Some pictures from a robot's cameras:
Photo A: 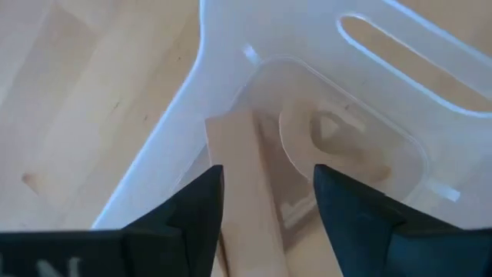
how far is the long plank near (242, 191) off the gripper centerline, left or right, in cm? Left 1.2 centimetres.
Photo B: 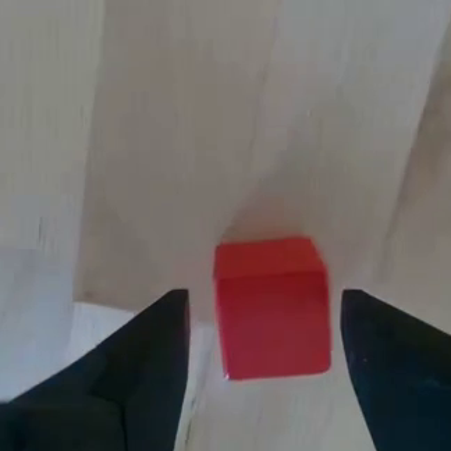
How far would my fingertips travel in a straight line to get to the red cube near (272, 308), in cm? 0.9 centimetres.
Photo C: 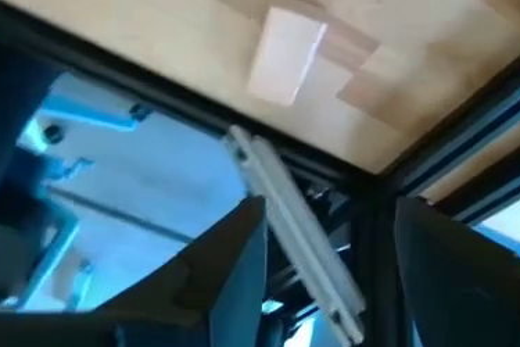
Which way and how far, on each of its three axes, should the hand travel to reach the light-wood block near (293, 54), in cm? Left 1.1 centimetres; up 1.1 centimetres; forward 14.4 centimetres.
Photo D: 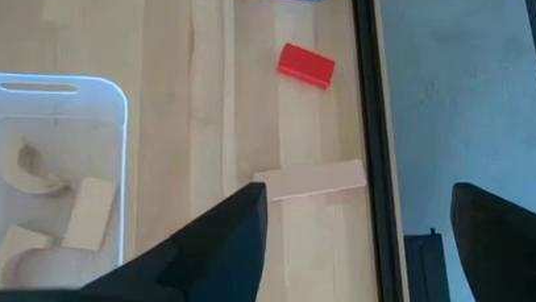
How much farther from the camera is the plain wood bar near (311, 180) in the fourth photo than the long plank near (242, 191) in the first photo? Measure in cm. 32.4 centimetres.
